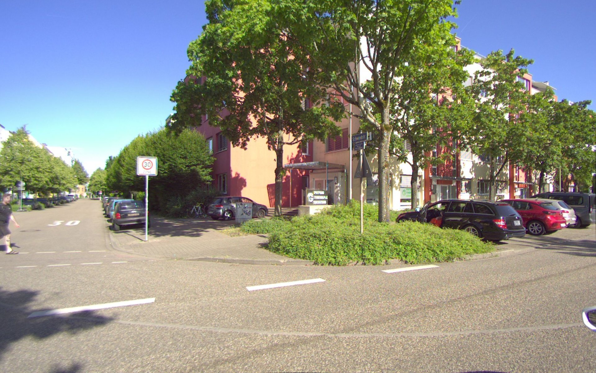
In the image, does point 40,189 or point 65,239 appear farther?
point 40,189

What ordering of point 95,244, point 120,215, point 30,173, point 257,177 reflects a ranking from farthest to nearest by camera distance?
point 30,173 > point 257,177 > point 120,215 > point 95,244

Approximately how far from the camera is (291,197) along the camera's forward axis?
2658 cm

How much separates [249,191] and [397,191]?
39.7 ft

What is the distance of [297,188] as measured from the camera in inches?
1058

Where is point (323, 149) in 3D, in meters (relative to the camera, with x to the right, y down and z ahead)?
(1.98, -3.21, 26.41)

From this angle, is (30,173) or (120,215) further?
(30,173)

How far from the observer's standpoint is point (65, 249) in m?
9.66

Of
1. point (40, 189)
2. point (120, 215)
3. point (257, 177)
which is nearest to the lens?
point (120, 215)

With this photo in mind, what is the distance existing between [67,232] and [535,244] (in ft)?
61.2

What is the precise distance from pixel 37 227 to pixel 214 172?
12.8 metres

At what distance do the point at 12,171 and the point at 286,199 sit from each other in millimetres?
31843

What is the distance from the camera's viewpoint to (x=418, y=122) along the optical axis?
1896cm

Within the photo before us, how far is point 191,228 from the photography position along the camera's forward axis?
13.8 metres

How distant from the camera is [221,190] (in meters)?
23.5

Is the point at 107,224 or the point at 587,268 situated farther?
the point at 107,224

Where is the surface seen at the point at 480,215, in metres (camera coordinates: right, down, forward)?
(5.90, 0.85, 9.98)

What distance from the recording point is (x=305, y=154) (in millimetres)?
27453

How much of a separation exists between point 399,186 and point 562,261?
18.7 m

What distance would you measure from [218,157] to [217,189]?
2.73 meters

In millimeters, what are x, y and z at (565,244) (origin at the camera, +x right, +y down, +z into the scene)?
(8500, 1726, 9791)

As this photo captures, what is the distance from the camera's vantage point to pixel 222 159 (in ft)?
81.1

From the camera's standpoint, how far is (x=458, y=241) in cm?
836
